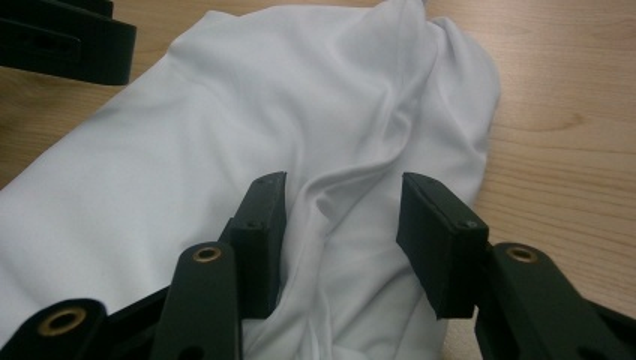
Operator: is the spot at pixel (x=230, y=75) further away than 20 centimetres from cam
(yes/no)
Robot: No
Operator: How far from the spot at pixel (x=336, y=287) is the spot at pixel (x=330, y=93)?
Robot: Roughly 6.3 centimetres
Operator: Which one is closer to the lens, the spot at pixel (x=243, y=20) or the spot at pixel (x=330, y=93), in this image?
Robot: The spot at pixel (x=330, y=93)
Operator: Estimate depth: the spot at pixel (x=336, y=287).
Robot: Roughly 8.3 centimetres
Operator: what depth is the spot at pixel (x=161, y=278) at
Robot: Roughly 8.9 centimetres
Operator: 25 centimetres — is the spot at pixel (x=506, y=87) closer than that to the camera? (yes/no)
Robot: Yes
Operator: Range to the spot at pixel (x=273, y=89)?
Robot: Roughly 11.8 centimetres
